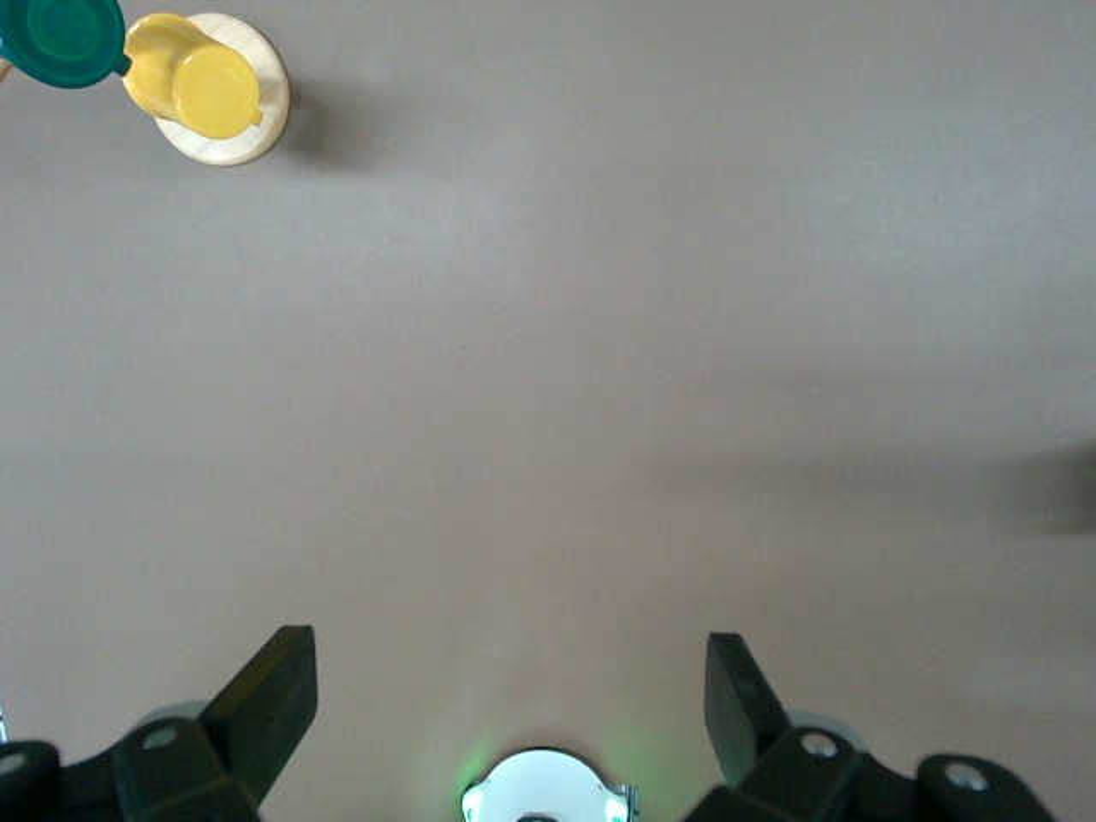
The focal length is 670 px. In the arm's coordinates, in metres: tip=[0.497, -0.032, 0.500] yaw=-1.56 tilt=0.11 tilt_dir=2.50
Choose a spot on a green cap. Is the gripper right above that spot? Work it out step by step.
Green cap: pixel (65, 43)
Spot straight below the gripper: (576, 393)
Offset right in the image ≈ -0.260 m
Offset up in the image ≈ 0.230 m
Image right, in the arm's axes = (cos(yaw), sin(yaw)) = (cos(-1.56), sin(-1.56)) = (0.011, -1.000)
Image up, in the arm's axes = (-sin(yaw), cos(yaw)) = (1.000, 0.011)
Move = offset right * image right + offset up * image up = -0.260 * (0.011, -1.000) + 0.230 * (1.000, 0.011) = (0.227, 0.263) m
Goal = tip + move = (0.497, -0.032) + (0.227, 0.263) = (0.724, 0.231) m
Distance to move = sqrt(0.227^2 + 0.263^2) = 0.347 m
Lined up (within 0.02 m)? 0.347 >= 0.02, so no
